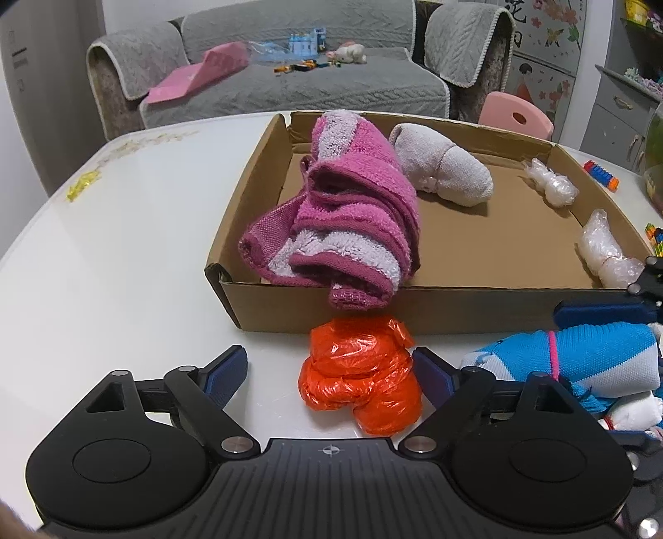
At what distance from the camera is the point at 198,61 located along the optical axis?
3.724ft

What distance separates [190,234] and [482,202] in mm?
250

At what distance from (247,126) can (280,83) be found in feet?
2.204

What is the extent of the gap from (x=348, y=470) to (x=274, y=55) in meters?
1.407

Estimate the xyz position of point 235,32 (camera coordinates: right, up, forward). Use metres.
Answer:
(-0.446, 1.179, 1.072)

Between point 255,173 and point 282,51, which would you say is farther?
point 282,51

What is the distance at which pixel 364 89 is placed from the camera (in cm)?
86.4

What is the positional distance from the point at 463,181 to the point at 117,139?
552 millimetres

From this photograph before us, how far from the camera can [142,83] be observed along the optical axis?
0.857 metres

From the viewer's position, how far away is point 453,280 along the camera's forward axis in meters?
0.188

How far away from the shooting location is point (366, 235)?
11.7 centimetres

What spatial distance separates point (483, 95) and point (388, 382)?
1129 mm

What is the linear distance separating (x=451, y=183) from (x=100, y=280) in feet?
0.950

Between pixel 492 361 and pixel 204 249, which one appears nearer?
pixel 492 361

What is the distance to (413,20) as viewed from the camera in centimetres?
101.9

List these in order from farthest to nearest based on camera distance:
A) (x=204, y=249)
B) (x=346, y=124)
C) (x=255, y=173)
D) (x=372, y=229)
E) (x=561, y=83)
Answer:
(x=561, y=83)
(x=204, y=249)
(x=255, y=173)
(x=346, y=124)
(x=372, y=229)

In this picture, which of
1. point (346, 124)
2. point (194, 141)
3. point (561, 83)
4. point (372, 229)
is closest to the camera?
point (372, 229)

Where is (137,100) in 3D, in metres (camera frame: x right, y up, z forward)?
(-0.738, 0.694, 0.876)

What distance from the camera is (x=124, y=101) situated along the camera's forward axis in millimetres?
847

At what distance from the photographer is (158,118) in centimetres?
89.8

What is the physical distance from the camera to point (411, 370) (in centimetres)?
12.4

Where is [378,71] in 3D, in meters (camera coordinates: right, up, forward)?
(0.174, 0.756, 0.927)

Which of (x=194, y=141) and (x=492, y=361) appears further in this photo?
(x=194, y=141)
